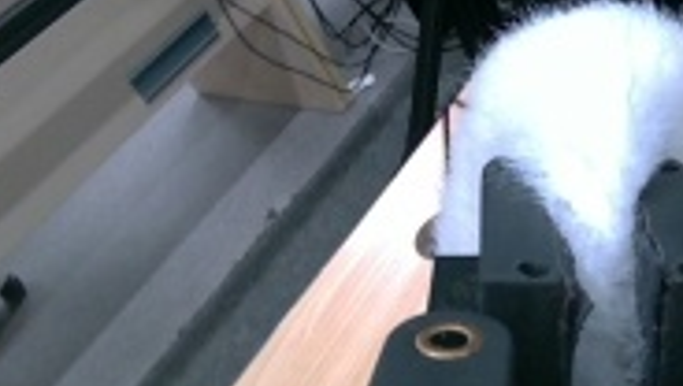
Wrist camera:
Farther one, the spot at (154, 98) or the hat located at (621, 120)?
From the camera's viewpoint, the farther of the spot at (154, 98) and the hat located at (621, 120) is the spot at (154, 98).
quick q: the spot at (172, 239) under 1 m from the cam? Answer yes or no.
no
From this vantage point, how far off is the spot at (350, 109)?
The depth of the spot at (350, 109) is 1.91 m.
Checking: how far is the spot at (365, 180) from my camera right now?
From where the picture was taken, the spot at (365, 180) is about 1.70 m away.
The hat located at (621, 120) from the spot at (365, 180), distance?
The hat located at (621, 120) and the spot at (365, 180) are 1.60 m apart.
How much is the distance from the spot at (350, 109) to the spot at (547, 243)?
distance from the spot at (350, 109) to the spot at (547, 243) is roughly 1.83 m
At what distance from the camera does the spot at (547, 243) appear?
The distance from the camera to the spot at (547, 243) is 0.08 m.
